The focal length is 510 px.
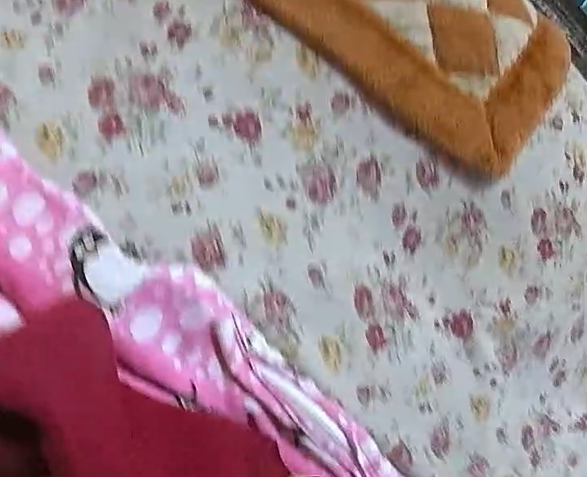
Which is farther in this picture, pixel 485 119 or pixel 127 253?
pixel 485 119

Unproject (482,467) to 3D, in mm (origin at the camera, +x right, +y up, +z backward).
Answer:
(195, -207, -432)

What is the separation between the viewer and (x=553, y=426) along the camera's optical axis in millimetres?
499

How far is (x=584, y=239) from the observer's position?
488mm

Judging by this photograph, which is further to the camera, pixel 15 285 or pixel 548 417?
pixel 548 417

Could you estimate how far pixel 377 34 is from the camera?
1.342ft

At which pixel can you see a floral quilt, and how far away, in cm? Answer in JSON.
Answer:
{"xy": [347, 204], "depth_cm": 42.4}

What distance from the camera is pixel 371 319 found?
0.407 metres

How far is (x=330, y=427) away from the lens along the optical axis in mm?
333

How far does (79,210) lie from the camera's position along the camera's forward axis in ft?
0.976

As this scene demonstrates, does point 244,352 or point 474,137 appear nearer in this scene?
point 244,352

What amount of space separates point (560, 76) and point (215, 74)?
361 mm

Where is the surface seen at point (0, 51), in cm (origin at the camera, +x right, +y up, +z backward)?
(-21.7, 16.3, -33.4)

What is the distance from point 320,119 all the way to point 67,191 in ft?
0.690

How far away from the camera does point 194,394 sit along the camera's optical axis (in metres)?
0.320

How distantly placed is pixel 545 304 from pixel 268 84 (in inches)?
13.39

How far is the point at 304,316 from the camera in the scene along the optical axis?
377 mm

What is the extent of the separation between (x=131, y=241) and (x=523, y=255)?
0.371 metres
